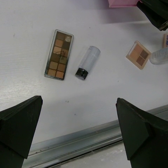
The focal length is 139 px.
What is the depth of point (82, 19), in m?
0.40
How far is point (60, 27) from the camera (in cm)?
37.9
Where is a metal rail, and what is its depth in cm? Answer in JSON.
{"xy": [112, 129], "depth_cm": 40.1}
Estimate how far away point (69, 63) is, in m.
0.38
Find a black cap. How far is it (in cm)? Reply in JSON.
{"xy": [81, 73], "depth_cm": 35.3}
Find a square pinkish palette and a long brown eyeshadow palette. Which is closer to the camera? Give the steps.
Square pinkish palette: at (138, 55), depth ~ 44.1 cm
Long brown eyeshadow palette: at (59, 55), depth ~ 36.5 cm
Depths: 36.5 < 44.1
Answer: long brown eyeshadow palette
